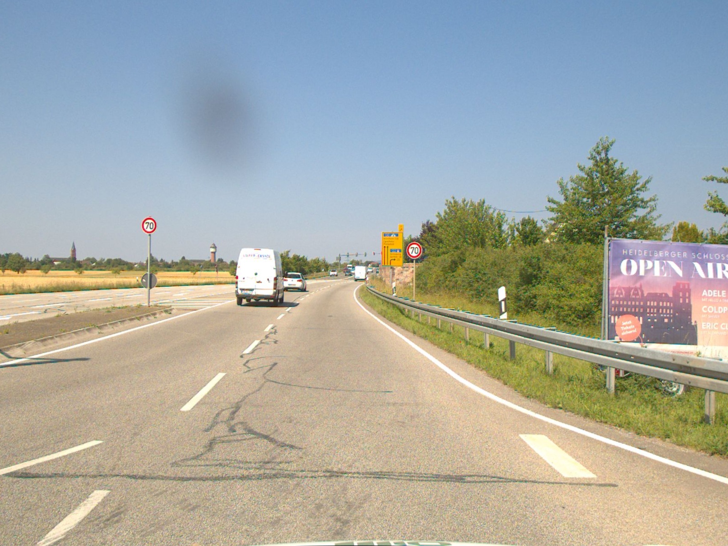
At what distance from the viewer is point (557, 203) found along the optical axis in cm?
3069

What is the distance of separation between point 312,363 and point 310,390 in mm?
2954

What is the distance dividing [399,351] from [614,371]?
5.27 meters

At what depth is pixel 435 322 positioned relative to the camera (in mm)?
23529

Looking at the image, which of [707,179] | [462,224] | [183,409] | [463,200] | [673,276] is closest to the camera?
[183,409]

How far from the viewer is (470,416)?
821cm

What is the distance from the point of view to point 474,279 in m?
35.3

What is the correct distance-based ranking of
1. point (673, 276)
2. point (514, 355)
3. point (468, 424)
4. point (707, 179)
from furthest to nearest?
point (707, 179) > point (514, 355) > point (673, 276) > point (468, 424)

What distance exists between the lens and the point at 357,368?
12.2m

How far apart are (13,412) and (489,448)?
5.11 m

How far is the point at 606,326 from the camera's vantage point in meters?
11.2

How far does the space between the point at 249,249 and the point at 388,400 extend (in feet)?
83.3

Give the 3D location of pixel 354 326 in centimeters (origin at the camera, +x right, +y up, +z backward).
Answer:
(-31, -158, -2253)

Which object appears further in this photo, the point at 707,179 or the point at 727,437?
the point at 707,179

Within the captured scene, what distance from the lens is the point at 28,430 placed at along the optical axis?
6.91 meters

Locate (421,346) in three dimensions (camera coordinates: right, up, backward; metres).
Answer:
(1.27, -1.56, -16.38)

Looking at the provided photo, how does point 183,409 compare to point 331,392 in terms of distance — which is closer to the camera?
point 183,409

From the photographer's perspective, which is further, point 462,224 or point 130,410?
point 462,224

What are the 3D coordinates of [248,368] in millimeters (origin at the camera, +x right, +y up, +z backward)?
(-1875, -1475, -11917)

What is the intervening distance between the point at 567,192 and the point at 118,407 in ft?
84.2

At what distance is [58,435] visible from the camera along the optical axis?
682 cm

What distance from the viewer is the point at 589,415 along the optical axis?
8425mm

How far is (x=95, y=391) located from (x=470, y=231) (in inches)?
1531
